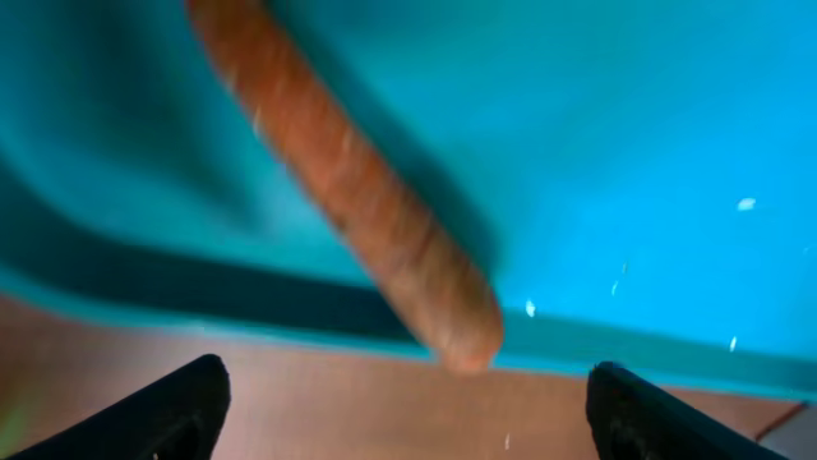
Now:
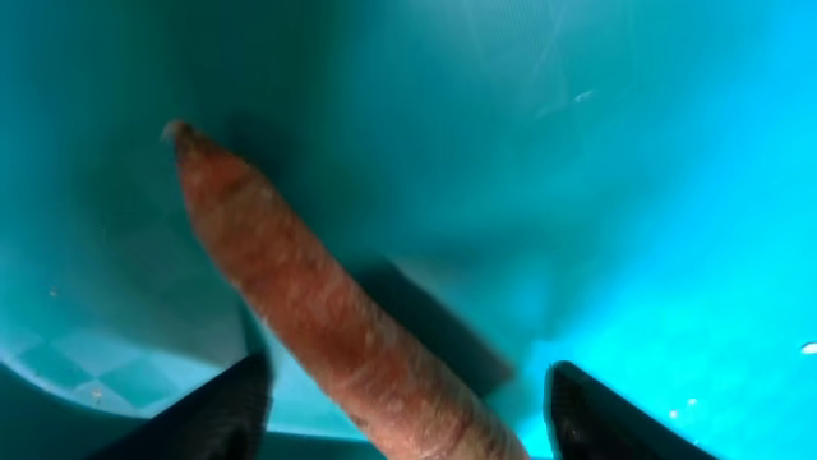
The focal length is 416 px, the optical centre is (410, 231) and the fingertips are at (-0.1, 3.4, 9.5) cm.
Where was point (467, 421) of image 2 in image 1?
[432, 231]
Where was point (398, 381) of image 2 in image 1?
[372, 183]
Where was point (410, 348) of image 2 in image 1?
[382, 162]
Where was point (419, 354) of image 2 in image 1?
[390, 169]
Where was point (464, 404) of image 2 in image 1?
[429, 221]
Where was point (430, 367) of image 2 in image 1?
[401, 181]
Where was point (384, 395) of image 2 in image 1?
[361, 192]
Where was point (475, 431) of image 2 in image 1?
[440, 243]
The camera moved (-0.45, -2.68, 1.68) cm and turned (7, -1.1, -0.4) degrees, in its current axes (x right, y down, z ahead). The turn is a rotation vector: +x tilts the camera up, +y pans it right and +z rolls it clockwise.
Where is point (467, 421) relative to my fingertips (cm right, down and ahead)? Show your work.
Same point in image 1: (432, 231)
Lens distortion: small
Without the rotation = (432, 231) rotated by (-7, 1.1, 0.4) degrees = (440, 282)
Shift in y = 282 − 421 = -139 px
Pixels from centre = 282 − 231 = 51 px
Depth = (focal length × move down − pixels from centre × move ahead) / shift = (416 × (-2.68) − 51 × 1.68) / (-139) = (-1114.88 − 85.68) / (-139) = -1200.56 / (-139) = 8.6 cm
Right of the camera = (x − centre x) × depth / focal length = (467 − 410) × 8.6 / 416 = 1.2 cm
Down from the camera = (y − centre y) × depth / focal length = (421 − 231) × 8.6 / 416 = 3.9 cm
From the fingertips = (right, down, depth) − fingertips = (1.2, 3.9, 8.6) − (-0.1, 3.4, 9.5) = (1.3, 0.5, -0.9) cm
Would closing now pinch that exact spot? yes
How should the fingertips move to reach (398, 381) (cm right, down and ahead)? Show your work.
Same point in image 1: (372, 183)
Lens distortion: small
Without the rotation = (372, 183) rotated by (-7, 1.1, 0.4) degrees = (380, 234)
Shift in y = 234 − 381 = -147 px
Pixels from centre = 234 − 231 = 3 px
Depth = (focal length × move down − pixels from centre × move ahead) / shift = (416 × (-2.68) − 3 × 1.68) / (-147) = (-1114.88 − 5.04) / (-147) = -1119.92 / (-147) = 7.6 cm
Right of the camera = (x − centre x) × depth / focal length = (398 − 410) × 7.6 / 416 = -0.2 cm
Down from the camera = (y − centre y) × depth / focal length = (381 − 231) × 7.6 / 416 = 2.7 cm
From the fingertips = (right, down, depth) − fingertips = (-0.2, 2.7, 7.6) − (-0.1, 3.4, 9.5) = (-0.1, -0.7, -1.9) cm
Would closing now pinch that exact spot? maybe
